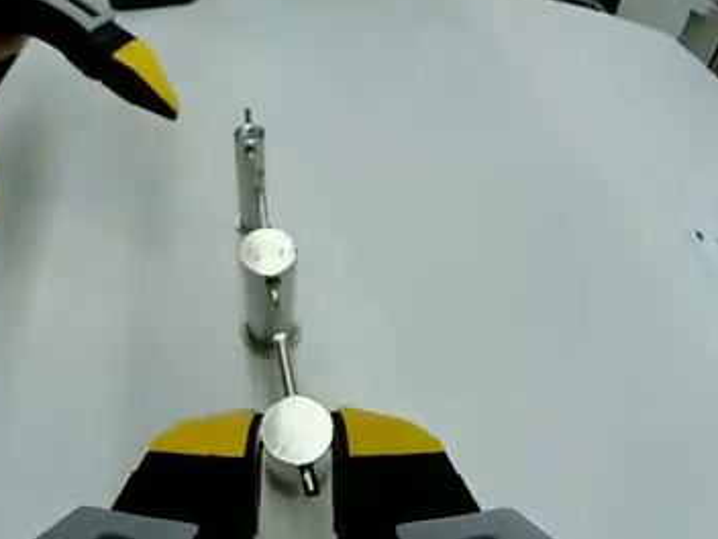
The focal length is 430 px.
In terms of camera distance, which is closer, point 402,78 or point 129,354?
point 129,354

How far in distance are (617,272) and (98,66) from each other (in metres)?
0.325

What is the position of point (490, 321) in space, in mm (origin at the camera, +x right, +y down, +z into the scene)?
(68, 27, 214)

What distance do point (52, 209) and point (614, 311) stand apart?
1.121ft

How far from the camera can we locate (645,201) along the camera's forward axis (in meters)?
0.298

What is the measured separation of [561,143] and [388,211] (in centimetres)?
18.1

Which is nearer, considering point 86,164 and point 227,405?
point 227,405

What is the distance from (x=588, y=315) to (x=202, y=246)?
0.713 ft

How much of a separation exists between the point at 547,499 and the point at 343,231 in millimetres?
172

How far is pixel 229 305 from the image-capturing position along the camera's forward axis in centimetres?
19.5

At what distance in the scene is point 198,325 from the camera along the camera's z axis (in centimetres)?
18.7

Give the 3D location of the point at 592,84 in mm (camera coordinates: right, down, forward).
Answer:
(272, -194, 405)

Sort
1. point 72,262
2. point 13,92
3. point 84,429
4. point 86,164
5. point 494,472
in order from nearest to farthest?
point 84,429, point 494,472, point 72,262, point 86,164, point 13,92

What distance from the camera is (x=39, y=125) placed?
24.5cm

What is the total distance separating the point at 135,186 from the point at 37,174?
0.077 metres

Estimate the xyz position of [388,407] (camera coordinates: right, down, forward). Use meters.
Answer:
(0.014, 0.060, 0.182)

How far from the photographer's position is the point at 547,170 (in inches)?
11.57

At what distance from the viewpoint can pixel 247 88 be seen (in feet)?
0.971

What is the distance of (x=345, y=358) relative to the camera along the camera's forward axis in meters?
0.191

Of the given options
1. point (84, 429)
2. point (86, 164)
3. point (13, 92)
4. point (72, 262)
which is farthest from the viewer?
point (13, 92)

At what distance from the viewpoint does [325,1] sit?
416 mm

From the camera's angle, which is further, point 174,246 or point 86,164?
point 86,164

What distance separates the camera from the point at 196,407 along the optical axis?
0.544 ft
